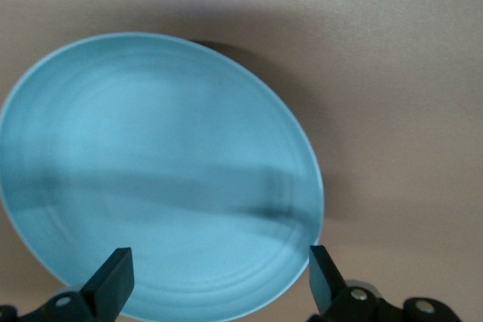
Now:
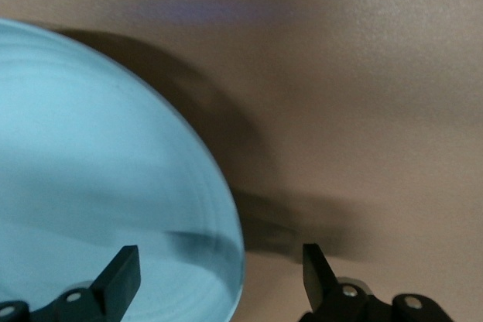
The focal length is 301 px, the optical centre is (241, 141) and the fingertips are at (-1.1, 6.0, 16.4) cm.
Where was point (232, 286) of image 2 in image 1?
[302, 247]
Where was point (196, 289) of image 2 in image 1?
[267, 252]
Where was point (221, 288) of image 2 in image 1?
[290, 249]
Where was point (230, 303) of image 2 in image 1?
[300, 261]
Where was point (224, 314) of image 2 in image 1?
[293, 271]
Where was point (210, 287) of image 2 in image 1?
[279, 249]
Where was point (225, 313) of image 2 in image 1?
[295, 270]
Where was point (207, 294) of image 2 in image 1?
[277, 255]
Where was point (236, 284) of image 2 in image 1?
[306, 245]
